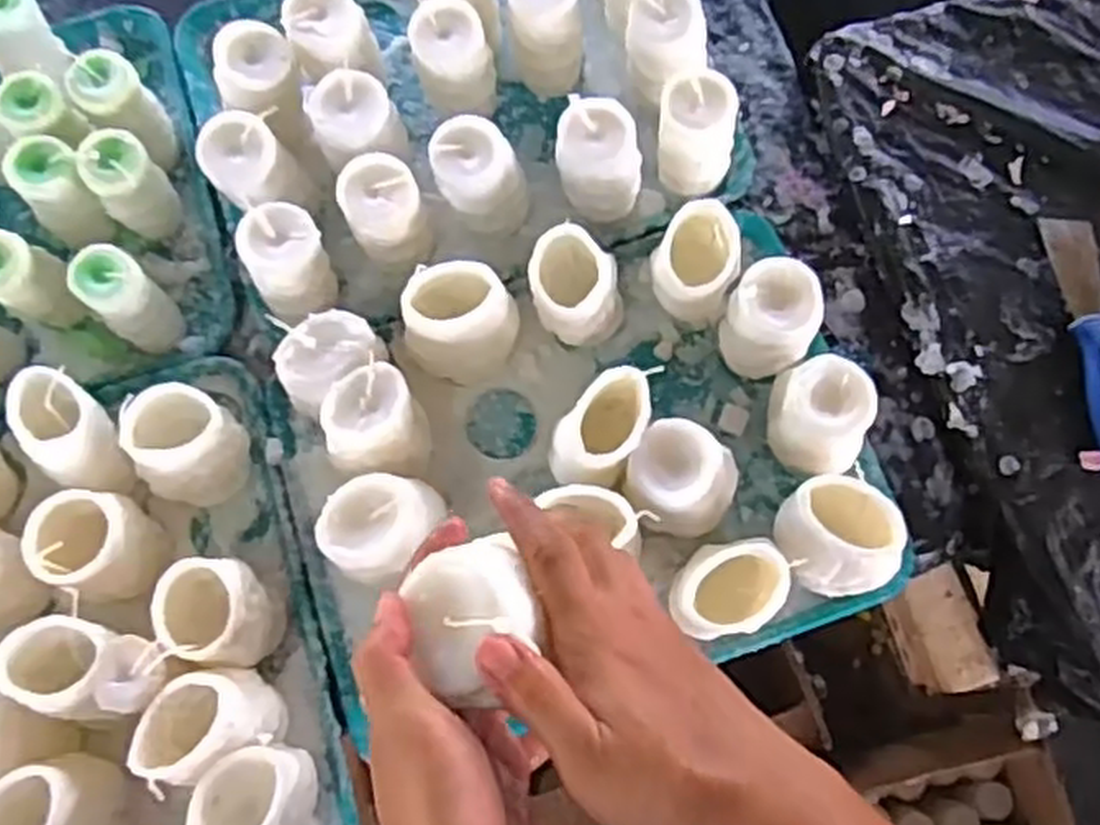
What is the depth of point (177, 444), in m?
0.684
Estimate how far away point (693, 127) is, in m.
0.731
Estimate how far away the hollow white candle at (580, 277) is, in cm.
74.7
